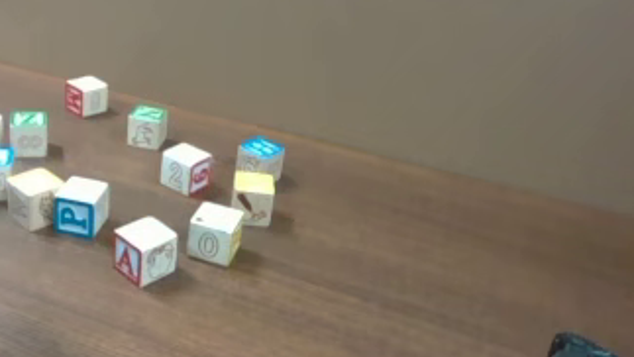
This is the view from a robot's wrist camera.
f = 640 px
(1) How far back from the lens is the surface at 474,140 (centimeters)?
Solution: 61.8
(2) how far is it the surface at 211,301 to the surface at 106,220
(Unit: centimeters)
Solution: 11.3
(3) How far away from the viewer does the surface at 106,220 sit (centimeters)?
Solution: 45.6
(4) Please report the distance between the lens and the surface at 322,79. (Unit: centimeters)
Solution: 62.5
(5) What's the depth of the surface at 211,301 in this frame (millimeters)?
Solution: 400
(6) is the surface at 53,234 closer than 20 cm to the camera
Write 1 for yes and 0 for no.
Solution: 0
